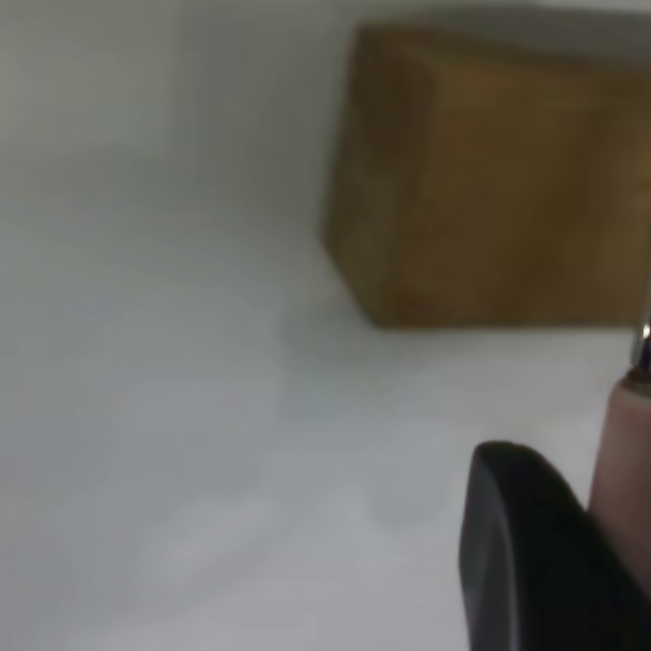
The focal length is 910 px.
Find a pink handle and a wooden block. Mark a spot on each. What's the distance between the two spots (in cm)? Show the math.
Pink handle: at (644, 488), depth ≈ 9.7 cm
Wooden block: at (491, 175), depth ≈ 11.4 cm
Gap across the image ≈ 3.7 cm
Depth gap = 11.4 - 9.7 = 1.7 cm
Distance = sqrt(gap across the image^2 + depth gap^2) = sqrt(3.7^2 + 1.7^2) = 4.1 cm
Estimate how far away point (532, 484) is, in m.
0.111
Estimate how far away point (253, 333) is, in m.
0.149
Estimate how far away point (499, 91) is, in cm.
11.0
